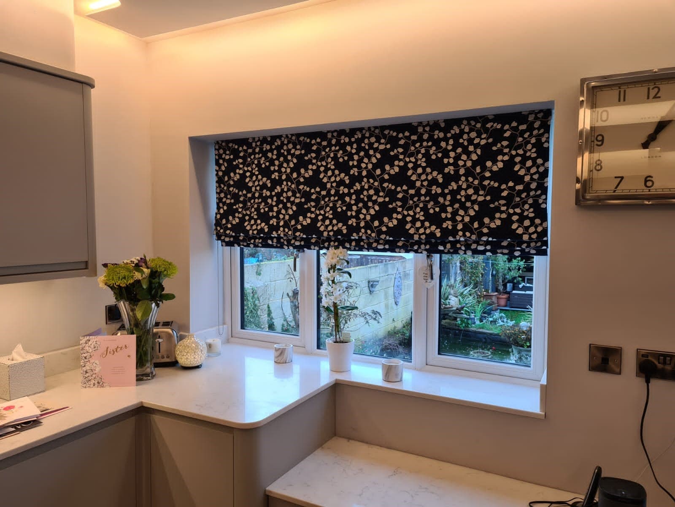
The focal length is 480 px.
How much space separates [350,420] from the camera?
2076 mm

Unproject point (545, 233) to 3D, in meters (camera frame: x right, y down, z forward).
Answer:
(0.77, -0.07, 1.79)

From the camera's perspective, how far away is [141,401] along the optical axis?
180cm

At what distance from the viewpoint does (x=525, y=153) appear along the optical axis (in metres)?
1.81

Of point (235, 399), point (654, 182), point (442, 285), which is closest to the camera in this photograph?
point (654, 182)

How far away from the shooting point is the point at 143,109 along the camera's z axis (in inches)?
99.0

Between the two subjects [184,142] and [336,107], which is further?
[184,142]

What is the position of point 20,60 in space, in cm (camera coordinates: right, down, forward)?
(-108, -66, 165)

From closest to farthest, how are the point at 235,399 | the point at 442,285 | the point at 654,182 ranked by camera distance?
the point at 654,182
the point at 235,399
the point at 442,285

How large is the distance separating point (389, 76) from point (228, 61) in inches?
33.4

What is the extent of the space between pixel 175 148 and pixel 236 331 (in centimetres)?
105

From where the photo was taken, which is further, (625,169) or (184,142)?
(184,142)

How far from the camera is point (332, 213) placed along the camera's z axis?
87.6 inches

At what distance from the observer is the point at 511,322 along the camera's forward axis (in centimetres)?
203

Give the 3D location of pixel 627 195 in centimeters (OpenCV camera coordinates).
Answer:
(90, -18, 150)

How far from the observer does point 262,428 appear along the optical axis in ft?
5.42

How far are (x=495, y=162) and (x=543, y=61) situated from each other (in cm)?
38

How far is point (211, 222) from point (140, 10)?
105cm

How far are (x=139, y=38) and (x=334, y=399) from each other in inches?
80.4

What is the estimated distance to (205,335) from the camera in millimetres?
2602

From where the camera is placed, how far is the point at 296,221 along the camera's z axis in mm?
2336

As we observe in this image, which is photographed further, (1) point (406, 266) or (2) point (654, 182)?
(1) point (406, 266)

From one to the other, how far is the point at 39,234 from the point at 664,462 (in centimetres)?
223
